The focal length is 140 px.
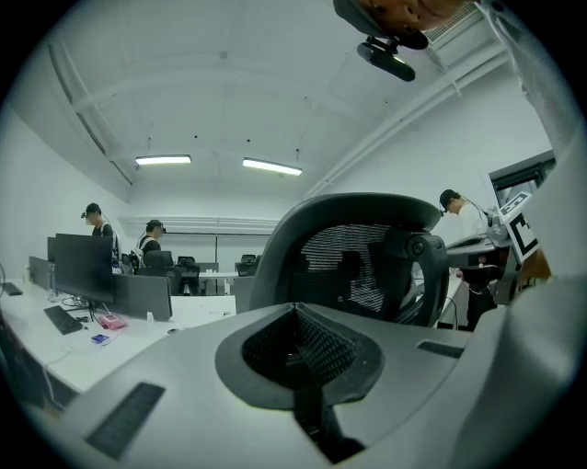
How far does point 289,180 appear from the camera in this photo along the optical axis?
13.297ft

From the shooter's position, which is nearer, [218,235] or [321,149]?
[321,149]

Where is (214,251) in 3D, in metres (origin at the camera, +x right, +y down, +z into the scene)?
(-2.248, 0.484, 3.658)

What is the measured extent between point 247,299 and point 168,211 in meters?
3.91

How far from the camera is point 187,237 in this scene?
3412 mm

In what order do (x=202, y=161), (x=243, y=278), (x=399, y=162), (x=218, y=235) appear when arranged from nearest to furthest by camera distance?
(x=243, y=278) < (x=399, y=162) < (x=202, y=161) < (x=218, y=235)

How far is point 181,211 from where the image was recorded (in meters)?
3.11

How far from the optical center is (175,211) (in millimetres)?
3040

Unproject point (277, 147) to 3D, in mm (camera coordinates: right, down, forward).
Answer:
(-364, -1969, 2842)

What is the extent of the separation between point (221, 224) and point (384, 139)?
3.98 meters

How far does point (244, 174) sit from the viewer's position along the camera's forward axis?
3558mm

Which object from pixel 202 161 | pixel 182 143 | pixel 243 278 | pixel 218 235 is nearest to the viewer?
pixel 243 278

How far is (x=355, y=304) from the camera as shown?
5.80 inches

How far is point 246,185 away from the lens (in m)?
3.79

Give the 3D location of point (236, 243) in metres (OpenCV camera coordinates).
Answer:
(-1.661, 0.256, 3.914)

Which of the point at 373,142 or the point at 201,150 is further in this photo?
the point at 201,150

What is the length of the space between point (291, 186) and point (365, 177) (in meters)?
2.34

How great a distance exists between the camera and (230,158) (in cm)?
290.6

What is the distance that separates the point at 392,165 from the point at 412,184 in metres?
0.54

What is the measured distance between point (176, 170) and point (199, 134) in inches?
56.87

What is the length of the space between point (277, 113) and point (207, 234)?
3478 mm

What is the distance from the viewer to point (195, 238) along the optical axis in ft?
11.48

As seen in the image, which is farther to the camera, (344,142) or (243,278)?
(344,142)
